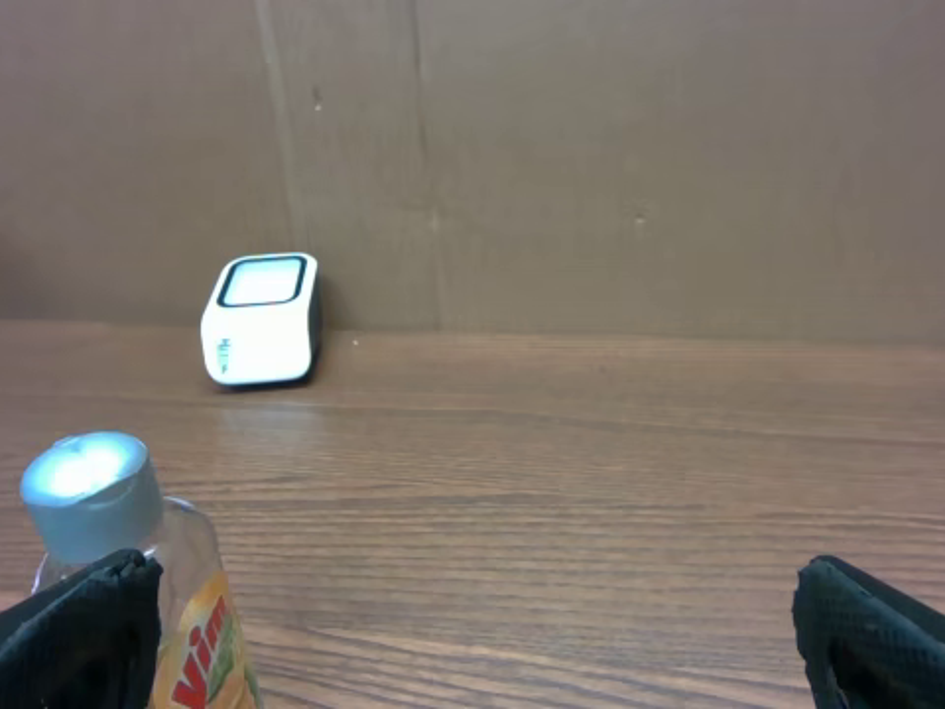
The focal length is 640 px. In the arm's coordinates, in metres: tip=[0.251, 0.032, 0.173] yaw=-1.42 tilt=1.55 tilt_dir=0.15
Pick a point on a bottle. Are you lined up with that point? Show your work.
Bottle: pixel (115, 532)
Where the gripper would land if it went straight down: below the image
Error right in the image ≈ -0.105 m
Error up in the image ≈ 0.062 m
Image right, in the arm's axes = (cos(yaw), sin(yaw)) = (cos(-1.42), sin(-1.42)) = (0.150, -0.989)
Image up, in the arm's axes = (-sin(yaw), cos(yaw)) = (0.989, 0.150)
Move = error right × image right + error up × image up = -0.105 × (0.150, -0.989) + 0.062 × (0.989, 0.150) = (0.046, 0.113) m
Target = tip + move = (0.251, 0.032) + (0.046, 0.113) = (0.297, 0.145) m
Length of the move = √(0.046² + 0.113²) = 0.122 m
Lined up (within 0.02 m)? 0.122 ≥ 0.02, so no
